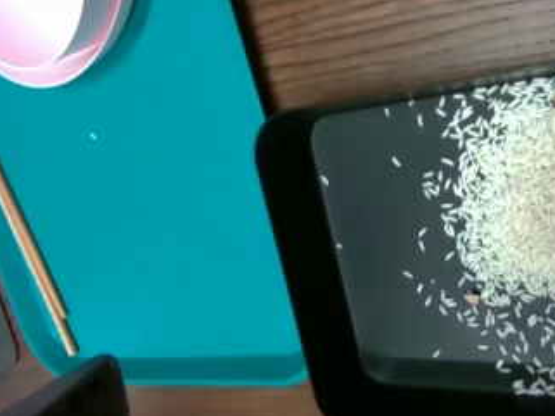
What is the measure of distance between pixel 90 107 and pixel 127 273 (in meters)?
0.123

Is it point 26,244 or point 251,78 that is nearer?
point 251,78

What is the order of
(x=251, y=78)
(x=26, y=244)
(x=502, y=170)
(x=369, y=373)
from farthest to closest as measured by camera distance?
(x=26, y=244) → (x=369, y=373) → (x=251, y=78) → (x=502, y=170)

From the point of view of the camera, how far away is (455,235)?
0.283m

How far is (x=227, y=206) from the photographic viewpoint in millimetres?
362

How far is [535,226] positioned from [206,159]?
200 mm

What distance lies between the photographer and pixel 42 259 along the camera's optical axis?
1.592 ft

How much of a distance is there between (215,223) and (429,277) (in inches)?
5.70

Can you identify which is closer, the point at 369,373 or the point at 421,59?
the point at 421,59

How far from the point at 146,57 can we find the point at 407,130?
0.177 meters

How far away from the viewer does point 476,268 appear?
0.927 ft

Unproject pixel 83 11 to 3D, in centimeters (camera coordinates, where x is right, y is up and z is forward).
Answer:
(-10.8, 11.1, 32.7)

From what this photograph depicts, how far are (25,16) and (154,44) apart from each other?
10.8 cm

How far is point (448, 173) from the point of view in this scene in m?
0.275

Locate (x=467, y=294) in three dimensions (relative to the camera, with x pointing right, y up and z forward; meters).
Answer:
(0.101, -0.046, 0.290)

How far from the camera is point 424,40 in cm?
26.5

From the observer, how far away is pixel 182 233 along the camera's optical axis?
1.285 feet

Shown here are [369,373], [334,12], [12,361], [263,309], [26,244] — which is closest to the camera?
[334,12]

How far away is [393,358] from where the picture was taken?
0.330 meters

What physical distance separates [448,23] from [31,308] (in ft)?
1.364

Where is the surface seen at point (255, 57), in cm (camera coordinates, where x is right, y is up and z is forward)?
(-1.2, 8.6, 32.0)

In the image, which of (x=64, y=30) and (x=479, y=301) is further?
(x=64, y=30)

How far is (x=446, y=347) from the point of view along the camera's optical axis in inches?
12.12
